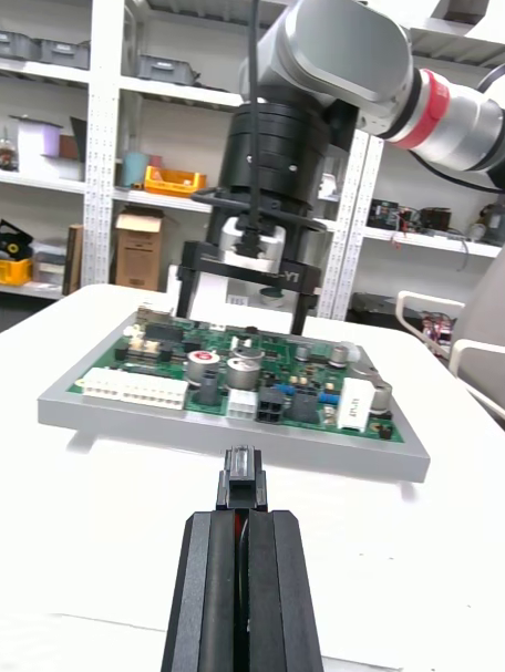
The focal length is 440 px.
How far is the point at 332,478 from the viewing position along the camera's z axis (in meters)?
0.224

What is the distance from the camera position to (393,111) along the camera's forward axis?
36.0 centimetres

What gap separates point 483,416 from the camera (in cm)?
62.0

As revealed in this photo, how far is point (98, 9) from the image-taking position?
203.4 centimetres

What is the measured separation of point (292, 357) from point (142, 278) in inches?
92.45

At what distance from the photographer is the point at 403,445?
219 mm

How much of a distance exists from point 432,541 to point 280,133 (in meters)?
0.357

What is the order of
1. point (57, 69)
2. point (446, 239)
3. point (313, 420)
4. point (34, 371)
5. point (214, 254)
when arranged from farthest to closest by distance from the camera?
1. point (446, 239)
2. point (57, 69)
3. point (34, 371)
4. point (214, 254)
5. point (313, 420)

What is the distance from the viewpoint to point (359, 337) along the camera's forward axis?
88.5 centimetres

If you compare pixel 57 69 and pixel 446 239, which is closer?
pixel 57 69

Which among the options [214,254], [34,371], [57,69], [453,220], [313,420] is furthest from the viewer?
[453,220]

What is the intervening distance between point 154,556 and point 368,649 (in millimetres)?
144

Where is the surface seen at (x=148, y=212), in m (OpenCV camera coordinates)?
(-0.602, -0.722, 2.511)

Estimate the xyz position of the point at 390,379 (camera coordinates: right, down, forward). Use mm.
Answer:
(220, 69, 694)

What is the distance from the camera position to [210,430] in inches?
8.28

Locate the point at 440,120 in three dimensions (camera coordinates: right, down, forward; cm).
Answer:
(16.6, -19.2, 37.8)

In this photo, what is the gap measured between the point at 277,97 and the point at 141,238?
2.241m

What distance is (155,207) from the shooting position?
8.419 ft

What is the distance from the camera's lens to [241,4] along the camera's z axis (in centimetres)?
213.7

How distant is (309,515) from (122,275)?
2.475m

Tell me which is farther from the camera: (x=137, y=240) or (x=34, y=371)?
(x=137, y=240)

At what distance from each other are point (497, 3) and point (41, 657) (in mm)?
2919
